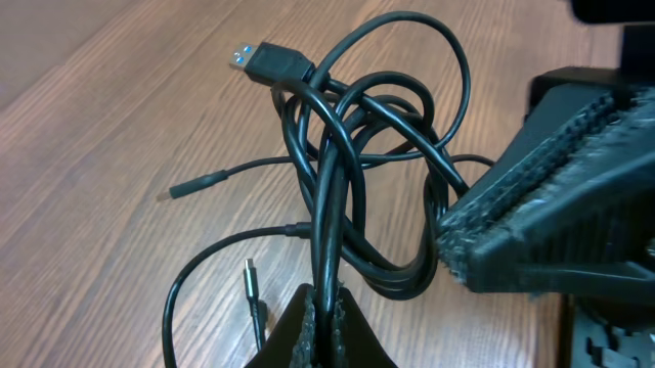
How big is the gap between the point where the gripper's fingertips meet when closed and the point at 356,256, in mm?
21

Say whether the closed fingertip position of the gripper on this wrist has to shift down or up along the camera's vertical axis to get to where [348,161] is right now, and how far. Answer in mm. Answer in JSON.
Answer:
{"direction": "up", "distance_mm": 41}

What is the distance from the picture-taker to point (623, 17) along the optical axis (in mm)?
109

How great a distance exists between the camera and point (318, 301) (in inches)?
3.13

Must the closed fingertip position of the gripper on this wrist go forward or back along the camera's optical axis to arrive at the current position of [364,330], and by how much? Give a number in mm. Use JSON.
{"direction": "back", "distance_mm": 28}

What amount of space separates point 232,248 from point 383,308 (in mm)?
175

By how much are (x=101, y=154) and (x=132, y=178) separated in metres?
0.06

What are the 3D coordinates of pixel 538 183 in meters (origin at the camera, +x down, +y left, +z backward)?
(0.000, -0.065, -0.103)

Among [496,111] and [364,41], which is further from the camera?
[364,41]

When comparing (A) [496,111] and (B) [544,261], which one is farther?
(A) [496,111]

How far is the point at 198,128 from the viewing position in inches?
17.64

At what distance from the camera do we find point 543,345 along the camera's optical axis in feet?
1.09

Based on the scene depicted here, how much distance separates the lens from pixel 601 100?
10.6 cm

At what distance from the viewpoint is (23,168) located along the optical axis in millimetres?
410

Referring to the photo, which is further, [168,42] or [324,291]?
[168,42]

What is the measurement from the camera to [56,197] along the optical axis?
0.39m

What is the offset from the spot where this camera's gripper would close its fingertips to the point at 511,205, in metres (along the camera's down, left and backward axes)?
(-0.027, -0.057, -0.007)

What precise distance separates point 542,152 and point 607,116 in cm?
2.7

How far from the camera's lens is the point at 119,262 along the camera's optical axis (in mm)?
358

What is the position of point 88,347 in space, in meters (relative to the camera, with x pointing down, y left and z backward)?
(0.157, 0.232, -0.318)

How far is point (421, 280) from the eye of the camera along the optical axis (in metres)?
0.12

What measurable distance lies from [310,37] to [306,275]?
1.273 feet

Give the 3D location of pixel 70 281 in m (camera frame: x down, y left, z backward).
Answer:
(0.102, 0.272, -0.347)

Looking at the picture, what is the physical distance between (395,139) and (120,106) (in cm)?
38.6

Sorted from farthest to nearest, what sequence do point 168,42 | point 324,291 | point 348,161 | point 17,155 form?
point 168,42 → point 17,155 → point 348,161 → point 324,291

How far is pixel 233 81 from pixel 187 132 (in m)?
0.11

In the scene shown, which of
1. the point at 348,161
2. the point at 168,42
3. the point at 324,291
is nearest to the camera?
the point at 324,291
